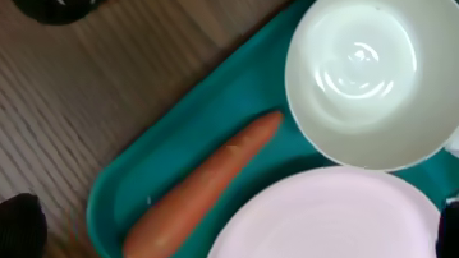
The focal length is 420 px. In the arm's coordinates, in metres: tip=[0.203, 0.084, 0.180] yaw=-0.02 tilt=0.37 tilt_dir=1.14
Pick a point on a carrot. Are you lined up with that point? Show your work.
Carrot: at (163, 227)
Where the gripper would land: (198, 92)
Error right in the image ≈ -0.022 m
Error up in the image ≈ -0.083 m
Image right, in the arm's axes = (cos(yaw), sin(yaw)) = (cos(-0.02), sin(-0.02)) = (1.000, -0.020)
Image up, in the arm's axes = (-sin(yaw), cos(yaw)) = (0.020, 1.000)
Move = error right × image right + error up × image up = -0.022 × (1.000, -0.020) + (-0.083) × (0.020, 1.000) = (-0.024, -0.083) m
Goal = tip + move = (0.203, 0.084) + (-0.024, -0.083) = (0.179, 0.001) m
Distance to move = √((-0.024)² + (-0.083)²) = 0.086 m
Lined up (within 0.02 m)? 0.086 ≥ 0.02, so no
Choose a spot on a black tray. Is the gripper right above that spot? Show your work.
Black tray: at (58, 7)
Where the gripper would land: (198, 92)
Error right in the image ≈ -0.087 m
Error up in the image ≈ 0.052 m
Image right, in the arm's axes = (cos(yaw), sin(yaw)) = (cos(-0.02), sin(-0.02)) = (1.000, -0.020)
Image up, in the arm's axes = (-sin(yaw), cos(yaw)) = (0.020, 1.000)
Move = error right × image right + error up × image up = -0.087 × (1.000, -0.020) + 0.052 × (0.020, 1.000) = (-0.086, 0.054) m
Goal = tip + move = (0.203, 0.084) + (-0.086, 0.054) = (0.117, 0.138) m
Distance to move = √((-0.086)² + 0.054²) = 0.102 m
Lined up (within 0.02 m)? 0.102 ≥ 0.02, so no
